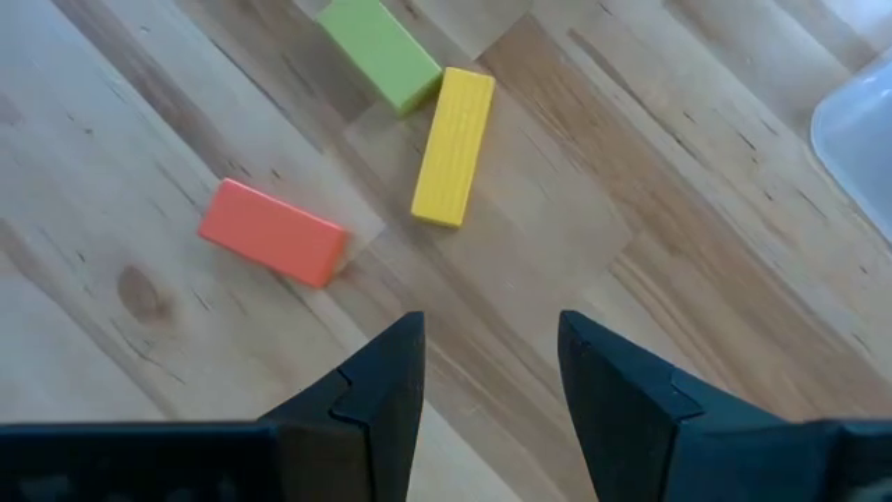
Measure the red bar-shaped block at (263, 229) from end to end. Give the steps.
Real span: about 6.4 cm
Endpoints: (210, 206), (338, 262)
Span in pixels = sqrt((338 - 210)^2 + (262 - 206)^2) = 140 px
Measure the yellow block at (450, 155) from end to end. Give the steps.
Real span: about 7.4 cm
Endpoints: (435, 223), (471, 72)
Span in pixels = sqrt((471 - 435)^2 + (223 - 72)^2) = 155 px
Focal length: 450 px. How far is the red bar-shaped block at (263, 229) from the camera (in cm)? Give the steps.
Depth = focal length * real span / span in pixels = 450 * 6.4 / 140 = 20.6 cm
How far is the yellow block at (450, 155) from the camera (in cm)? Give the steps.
Depth = focal length * real span / span in pixels = 450 * 7.4 / 155 = 21.5 cm
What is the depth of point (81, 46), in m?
0.230
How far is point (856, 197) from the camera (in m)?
0.224
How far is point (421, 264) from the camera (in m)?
0.221
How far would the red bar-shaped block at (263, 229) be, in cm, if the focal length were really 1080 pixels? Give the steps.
Depth = focal length * real span / span in pixels = 1080 * 6.4 / 140 = 49.4 cm
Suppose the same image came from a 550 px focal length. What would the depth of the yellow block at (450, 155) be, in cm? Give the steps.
Depth = focal length * real span / span in pixels = 550 * 7.4 / 155 = 26.3 cm
